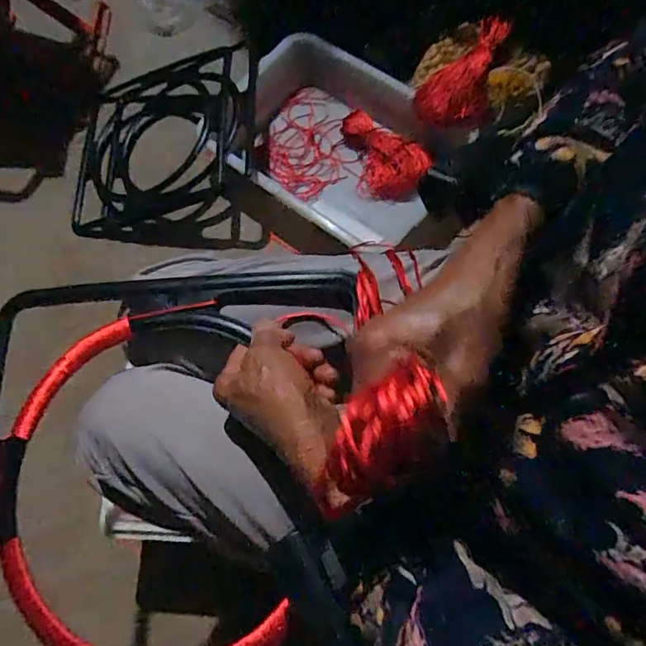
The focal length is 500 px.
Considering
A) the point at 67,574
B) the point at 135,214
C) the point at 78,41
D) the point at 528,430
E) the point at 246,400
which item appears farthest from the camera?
the point at 78,41

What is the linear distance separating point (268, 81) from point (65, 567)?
873mm

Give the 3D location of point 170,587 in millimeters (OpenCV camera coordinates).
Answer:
(-218, 379, 723)

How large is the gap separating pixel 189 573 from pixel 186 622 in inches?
2.55

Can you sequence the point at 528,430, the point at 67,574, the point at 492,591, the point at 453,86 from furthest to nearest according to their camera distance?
the point at 453,86
the point at 67,574
the point at 528,430
the point at 492,591

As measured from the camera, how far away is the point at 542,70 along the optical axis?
830 mm

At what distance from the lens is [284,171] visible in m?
0.938

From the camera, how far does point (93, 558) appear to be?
0.720 meters

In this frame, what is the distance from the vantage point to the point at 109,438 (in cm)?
37.9

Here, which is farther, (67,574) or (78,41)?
(78,41)

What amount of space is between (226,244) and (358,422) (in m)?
0.749

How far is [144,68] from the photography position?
1.210 m

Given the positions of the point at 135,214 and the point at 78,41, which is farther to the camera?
the point at 78,41

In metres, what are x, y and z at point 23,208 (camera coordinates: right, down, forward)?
(-0.600, -0.229, 1.011)

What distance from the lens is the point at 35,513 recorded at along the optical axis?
2.352 ft

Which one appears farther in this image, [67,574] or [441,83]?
[441,83]

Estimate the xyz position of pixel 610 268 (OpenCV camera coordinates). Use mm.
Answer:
(138, -26, 243)

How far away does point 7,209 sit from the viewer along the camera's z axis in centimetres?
99.6

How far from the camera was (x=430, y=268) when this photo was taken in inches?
16.67

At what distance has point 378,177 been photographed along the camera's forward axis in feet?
2.955

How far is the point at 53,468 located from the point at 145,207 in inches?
18.11

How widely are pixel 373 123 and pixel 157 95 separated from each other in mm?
429

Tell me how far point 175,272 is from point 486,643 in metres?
0.812
